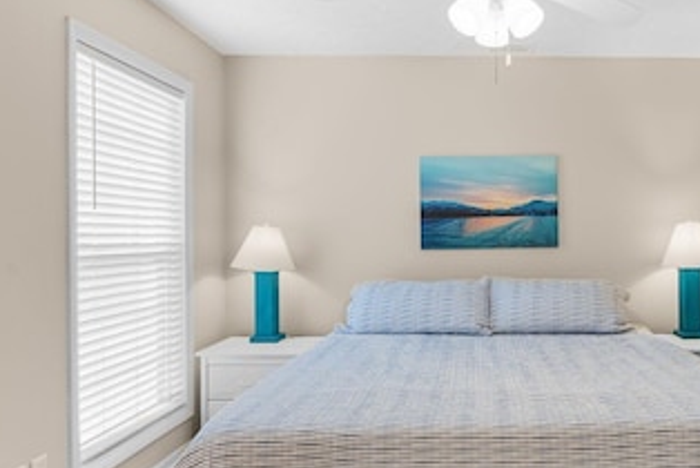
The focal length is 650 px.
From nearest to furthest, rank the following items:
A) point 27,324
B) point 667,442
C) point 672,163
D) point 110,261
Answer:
point 667,442 < point 27,324 < point 110,261 < point 672,163

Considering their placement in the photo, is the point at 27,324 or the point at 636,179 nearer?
the point at 27,324

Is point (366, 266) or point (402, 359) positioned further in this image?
point (366, 266)

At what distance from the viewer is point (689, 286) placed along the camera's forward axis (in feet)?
11.0

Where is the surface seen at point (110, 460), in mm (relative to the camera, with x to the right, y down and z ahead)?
(-966, 958, 3010)

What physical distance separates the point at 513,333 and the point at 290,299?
1.45m

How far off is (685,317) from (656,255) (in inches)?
18.8

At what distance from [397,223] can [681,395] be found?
2315 millimetres

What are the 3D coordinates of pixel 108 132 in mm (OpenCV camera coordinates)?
(-998, -436, 3100)

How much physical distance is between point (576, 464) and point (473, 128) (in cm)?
260

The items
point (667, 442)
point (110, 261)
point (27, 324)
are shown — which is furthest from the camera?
point (110, 261)

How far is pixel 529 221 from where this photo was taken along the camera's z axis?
12.5ft

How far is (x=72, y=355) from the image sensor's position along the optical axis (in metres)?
2.79

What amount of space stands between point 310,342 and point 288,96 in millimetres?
1496

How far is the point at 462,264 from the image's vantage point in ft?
12.9

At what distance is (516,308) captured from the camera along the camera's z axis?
11.1 feet

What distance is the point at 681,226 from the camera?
343 cm

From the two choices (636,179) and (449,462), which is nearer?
(449,462)

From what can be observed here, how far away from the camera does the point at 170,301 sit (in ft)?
11.9

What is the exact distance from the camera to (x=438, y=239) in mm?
3934

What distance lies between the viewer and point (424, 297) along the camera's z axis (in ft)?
11.4

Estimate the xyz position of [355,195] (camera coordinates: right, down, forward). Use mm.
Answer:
(64, -237, 4043)

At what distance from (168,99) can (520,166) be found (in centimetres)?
197
